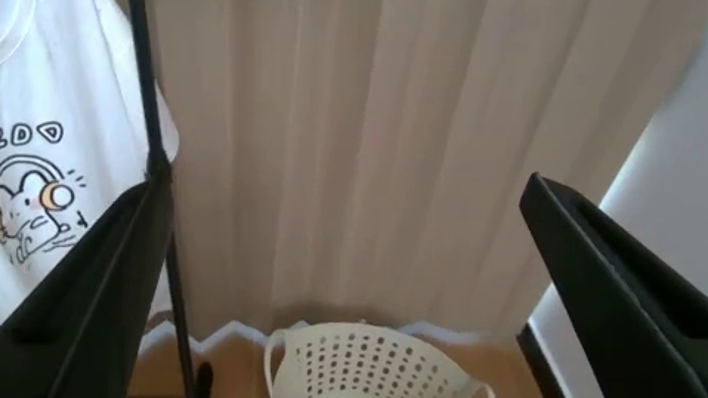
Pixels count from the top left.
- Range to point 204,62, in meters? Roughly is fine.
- approx. 0.88 meters
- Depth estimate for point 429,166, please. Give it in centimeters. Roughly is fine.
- approx. 105 centimeters
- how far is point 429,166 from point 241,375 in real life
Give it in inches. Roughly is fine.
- approx. 29 inches
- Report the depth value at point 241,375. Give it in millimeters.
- approx. 1235 millimeters
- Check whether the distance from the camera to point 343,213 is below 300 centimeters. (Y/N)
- Y
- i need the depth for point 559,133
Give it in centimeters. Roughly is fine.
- approx. 103 centimeters
